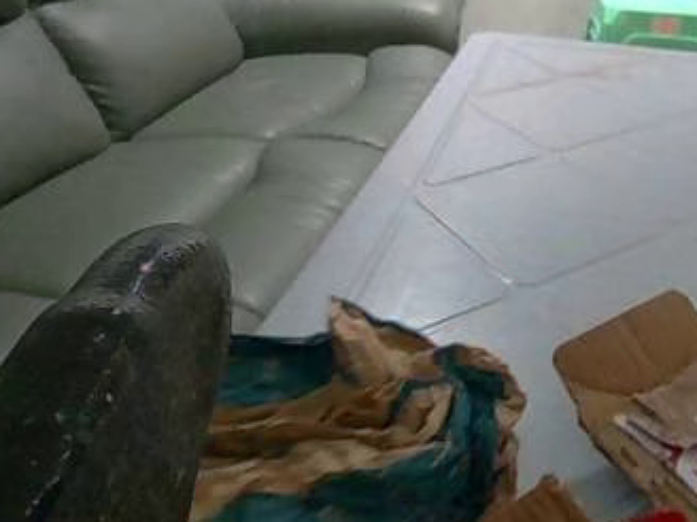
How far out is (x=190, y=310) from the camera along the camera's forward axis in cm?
8.9

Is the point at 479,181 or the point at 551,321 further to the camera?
the point at 479,181

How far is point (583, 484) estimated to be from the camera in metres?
0.266

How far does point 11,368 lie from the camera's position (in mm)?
72

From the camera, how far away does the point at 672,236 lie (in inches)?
16.73

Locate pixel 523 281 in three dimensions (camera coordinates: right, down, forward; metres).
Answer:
(0.079, 0.009, 0.386)

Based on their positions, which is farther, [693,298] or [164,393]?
[693,298]

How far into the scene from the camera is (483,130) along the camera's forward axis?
0.577 meters

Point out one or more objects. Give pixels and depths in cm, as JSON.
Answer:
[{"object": "crumpled brown-and-teal wrapper", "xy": [338, 461], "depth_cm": 22.7}]

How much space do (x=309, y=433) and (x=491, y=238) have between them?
0.210 metres

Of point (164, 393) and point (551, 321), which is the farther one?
point (551, 321)

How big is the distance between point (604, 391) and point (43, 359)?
236mm

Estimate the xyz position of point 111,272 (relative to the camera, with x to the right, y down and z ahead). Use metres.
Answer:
(-0.023, 0.001, 0.086)

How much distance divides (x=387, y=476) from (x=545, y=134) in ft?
1.292

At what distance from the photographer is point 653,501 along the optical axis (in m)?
0.252

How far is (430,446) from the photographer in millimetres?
230

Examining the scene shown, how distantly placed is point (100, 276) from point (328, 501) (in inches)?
5.80

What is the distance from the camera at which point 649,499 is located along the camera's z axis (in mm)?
255
